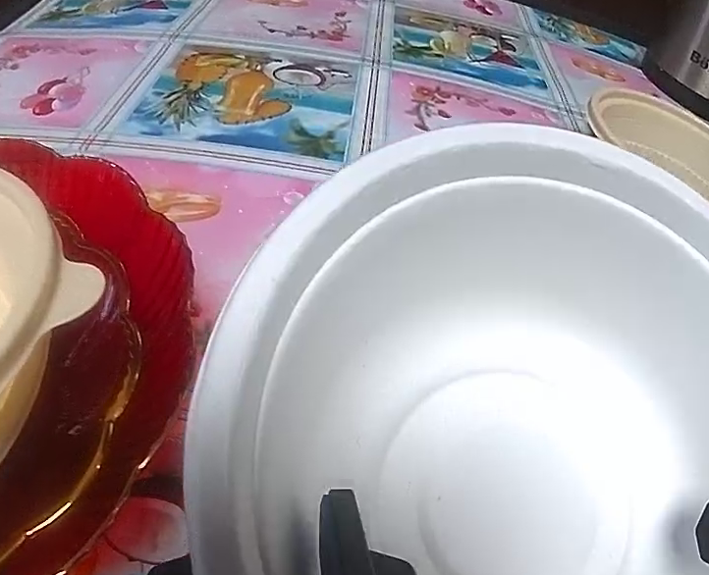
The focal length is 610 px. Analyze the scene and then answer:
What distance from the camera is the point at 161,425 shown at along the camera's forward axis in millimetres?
144

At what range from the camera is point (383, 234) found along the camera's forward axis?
0.415ft

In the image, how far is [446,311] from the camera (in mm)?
149

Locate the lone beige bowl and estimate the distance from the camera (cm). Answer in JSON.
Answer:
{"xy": [701, 172], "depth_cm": 34.8}

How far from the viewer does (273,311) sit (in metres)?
0.103

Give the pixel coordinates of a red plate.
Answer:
(112,260)

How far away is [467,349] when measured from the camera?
0.155 metres

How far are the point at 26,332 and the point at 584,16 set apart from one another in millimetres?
678

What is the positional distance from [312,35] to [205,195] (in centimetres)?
21.8

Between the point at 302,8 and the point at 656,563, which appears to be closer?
the point at 656,563

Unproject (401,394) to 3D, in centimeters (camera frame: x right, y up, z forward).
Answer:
(1.2, -2.6, 14.6)

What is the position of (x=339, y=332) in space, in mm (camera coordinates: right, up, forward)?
(-3, -9, 125)

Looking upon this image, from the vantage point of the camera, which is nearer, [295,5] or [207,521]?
[207,521]

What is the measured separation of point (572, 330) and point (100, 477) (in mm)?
131

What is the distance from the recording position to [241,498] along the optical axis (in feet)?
0.282

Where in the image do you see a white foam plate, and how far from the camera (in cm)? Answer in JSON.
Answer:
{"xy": [505, 397], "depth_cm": 15.7}

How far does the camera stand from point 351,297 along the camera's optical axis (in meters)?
0.125

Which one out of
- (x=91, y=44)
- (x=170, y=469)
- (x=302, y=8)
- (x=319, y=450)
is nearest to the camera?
(x=319, y=450)

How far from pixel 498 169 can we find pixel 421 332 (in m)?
0.043

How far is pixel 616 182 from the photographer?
0.138 metres
